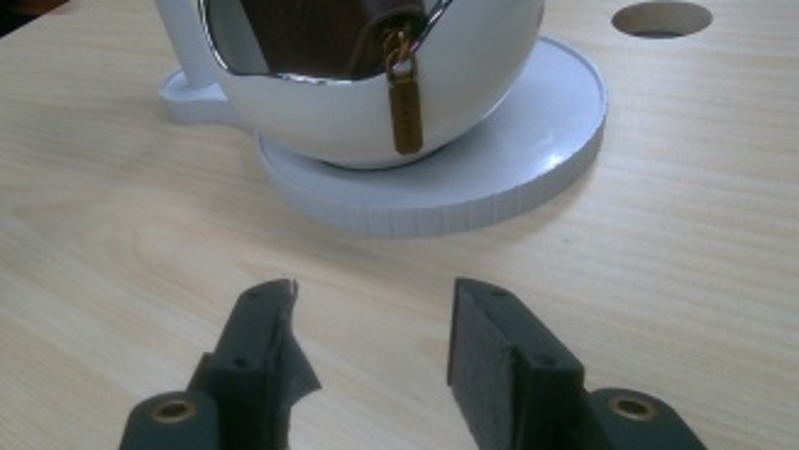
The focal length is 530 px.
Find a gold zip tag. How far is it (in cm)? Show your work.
Pixel: (401, 69)
Edges: (398, 32), (409, 152)
Apparent span = sqrt((409 - 398)^2 + (152 - 32)^2) = 121 px
Actual span: about 3.9 cm
Distance from the camera = focal length * actual span / apparent span = 530 * 3.9 / 121 = 17.1 cm
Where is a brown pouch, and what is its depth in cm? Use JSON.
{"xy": [318, 30], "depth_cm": 17.8}
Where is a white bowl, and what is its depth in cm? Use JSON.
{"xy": [318, 116], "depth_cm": 18.6}
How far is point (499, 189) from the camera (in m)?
0.212
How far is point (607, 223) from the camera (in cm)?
20.6
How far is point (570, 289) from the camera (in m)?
0.187
